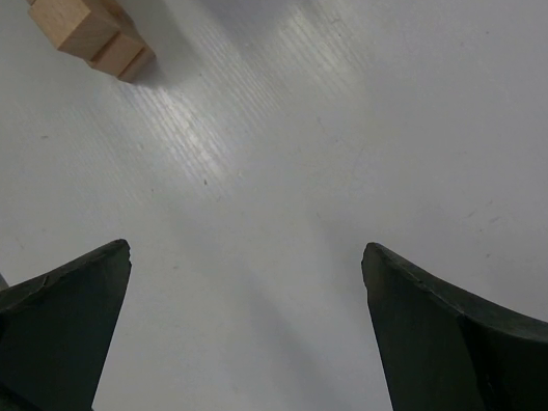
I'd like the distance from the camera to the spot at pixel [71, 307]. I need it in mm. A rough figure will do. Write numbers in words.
one hundred four millimetres
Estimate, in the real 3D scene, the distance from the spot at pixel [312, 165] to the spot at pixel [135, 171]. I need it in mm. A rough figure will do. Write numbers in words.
one hundred thirty-one millimetres
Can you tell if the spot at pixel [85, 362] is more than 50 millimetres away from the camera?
yep
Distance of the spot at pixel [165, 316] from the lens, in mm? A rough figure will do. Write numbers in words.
three hundred seven millimetres
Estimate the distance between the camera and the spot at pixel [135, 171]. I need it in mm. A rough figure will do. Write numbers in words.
two hundred ninety-nine millimetres
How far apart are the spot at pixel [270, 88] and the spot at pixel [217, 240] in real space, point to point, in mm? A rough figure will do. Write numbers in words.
one hundred twelve millimetres
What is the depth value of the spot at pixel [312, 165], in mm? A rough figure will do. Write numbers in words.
two hundred seventy-three millimetres
